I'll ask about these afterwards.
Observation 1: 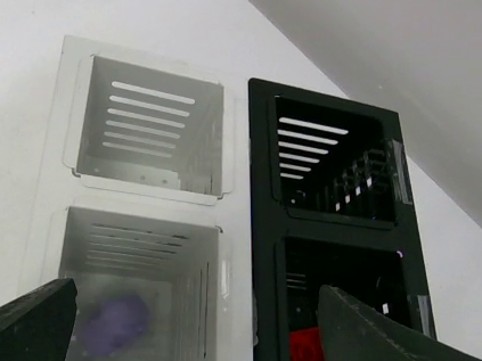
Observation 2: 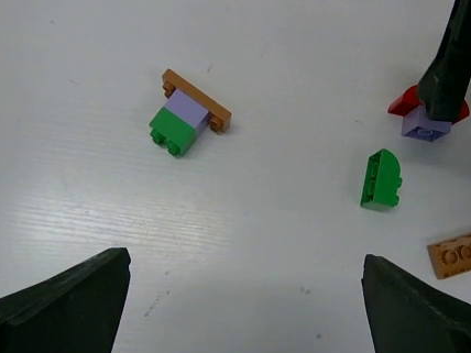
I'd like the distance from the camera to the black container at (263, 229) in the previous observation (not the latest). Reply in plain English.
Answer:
The black container at (263, 229) in the previous observation (not the latest) sits 234 millimeters from the camera.
